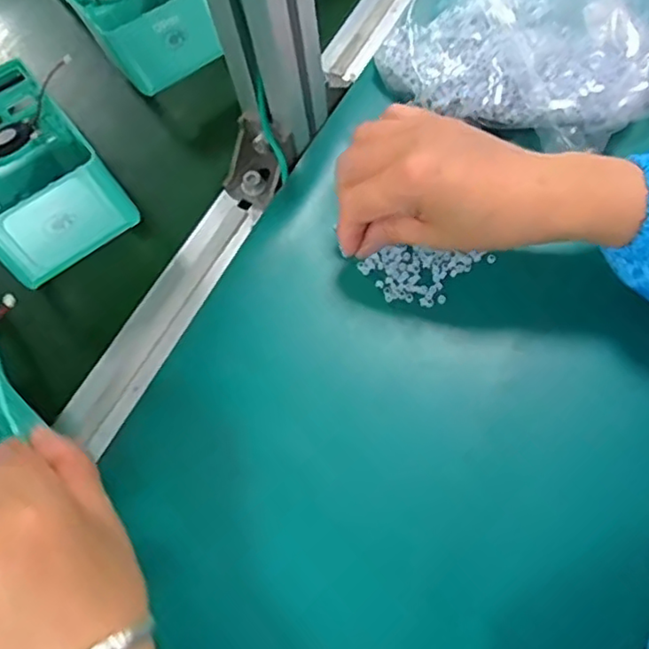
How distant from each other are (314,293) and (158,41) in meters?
0.206

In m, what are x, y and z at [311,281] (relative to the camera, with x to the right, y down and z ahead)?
(-0.007, -0.028, 0.390)

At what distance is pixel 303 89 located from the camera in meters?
0.368

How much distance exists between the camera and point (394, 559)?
13.47 inches

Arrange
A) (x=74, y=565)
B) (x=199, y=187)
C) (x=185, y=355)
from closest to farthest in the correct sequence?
(x=74, y=565) < (x=185, y=355) < (x=199, y=187)

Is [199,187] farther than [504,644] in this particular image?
Yes

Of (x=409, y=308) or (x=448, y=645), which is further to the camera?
(x=409, y=308)

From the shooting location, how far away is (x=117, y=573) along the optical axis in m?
0.276

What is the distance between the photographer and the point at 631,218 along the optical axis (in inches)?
11.81

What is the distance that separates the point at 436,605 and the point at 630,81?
35.0 centimetres

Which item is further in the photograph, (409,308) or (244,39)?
(409,308)

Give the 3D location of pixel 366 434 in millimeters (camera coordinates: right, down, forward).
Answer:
(25, 63, 360)

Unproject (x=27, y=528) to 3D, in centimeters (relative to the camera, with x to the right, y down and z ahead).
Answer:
(-11.0, 7.6, 25.2)

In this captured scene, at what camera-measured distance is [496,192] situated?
30.0 centimetres

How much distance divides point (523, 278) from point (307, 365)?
147mm

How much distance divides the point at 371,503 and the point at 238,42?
0.267 m

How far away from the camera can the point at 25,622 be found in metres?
0.251

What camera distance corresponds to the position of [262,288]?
39.5 cm

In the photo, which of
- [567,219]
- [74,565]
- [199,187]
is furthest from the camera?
[199,187]

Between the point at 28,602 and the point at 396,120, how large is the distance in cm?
28.0

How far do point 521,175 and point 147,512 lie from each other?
25.7 centimetres

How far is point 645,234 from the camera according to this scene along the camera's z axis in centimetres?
30.4

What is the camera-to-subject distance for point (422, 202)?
1.006 ft
